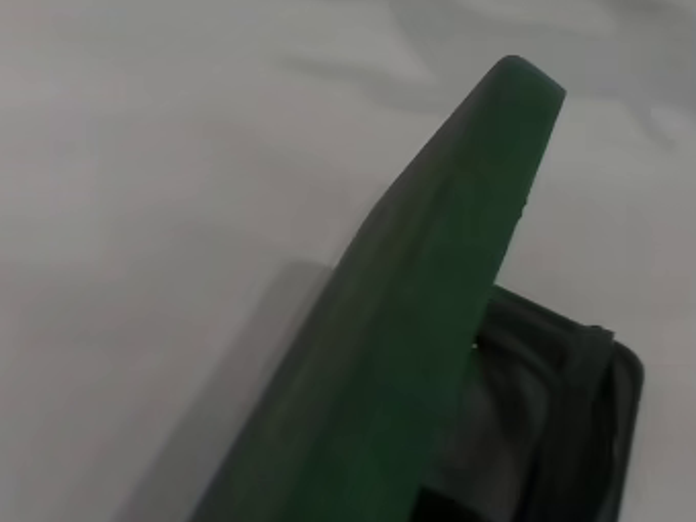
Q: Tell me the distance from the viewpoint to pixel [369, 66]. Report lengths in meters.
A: Approx. 0.416 m
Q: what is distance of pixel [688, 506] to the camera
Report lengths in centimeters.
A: Approx. 30.4 cm
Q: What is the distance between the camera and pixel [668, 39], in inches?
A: Approx. 19.9 in
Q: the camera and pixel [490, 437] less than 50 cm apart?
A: Yes
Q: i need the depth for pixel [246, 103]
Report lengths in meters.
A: Approx. 0.376 m
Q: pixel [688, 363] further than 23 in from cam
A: No
